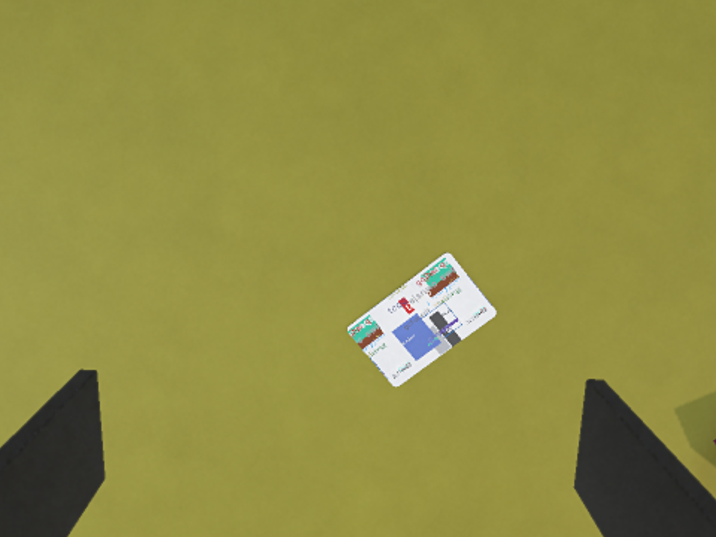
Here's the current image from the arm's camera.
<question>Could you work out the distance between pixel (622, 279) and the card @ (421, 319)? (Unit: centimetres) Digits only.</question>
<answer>13.2</answer>
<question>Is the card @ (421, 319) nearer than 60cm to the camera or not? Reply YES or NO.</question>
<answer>YES.</answer>
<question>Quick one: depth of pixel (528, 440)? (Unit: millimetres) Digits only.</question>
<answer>405</answer>
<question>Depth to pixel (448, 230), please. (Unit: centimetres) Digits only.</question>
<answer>36.8</answer>
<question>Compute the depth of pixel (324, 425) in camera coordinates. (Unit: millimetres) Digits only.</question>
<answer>406</answer>
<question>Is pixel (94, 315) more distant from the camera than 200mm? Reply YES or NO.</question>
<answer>YES.</answer>
